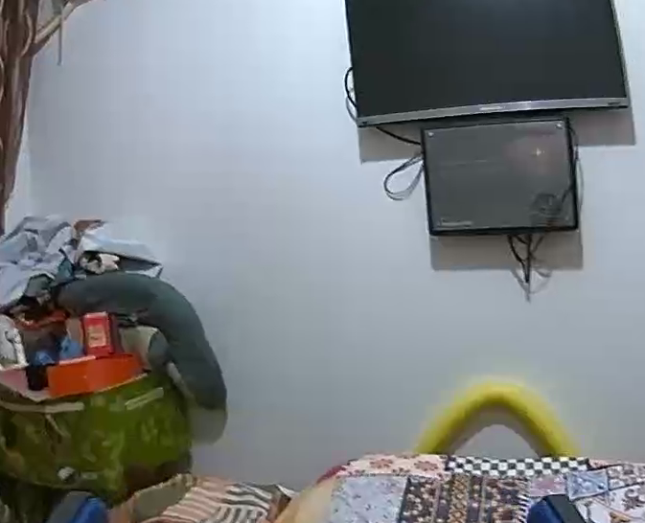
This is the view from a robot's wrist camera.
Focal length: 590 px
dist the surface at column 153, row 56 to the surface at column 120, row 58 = 0.16 metres
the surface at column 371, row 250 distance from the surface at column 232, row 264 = 0.45 metres
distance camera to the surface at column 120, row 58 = 1.98 metres
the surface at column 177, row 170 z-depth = 1.91 metres
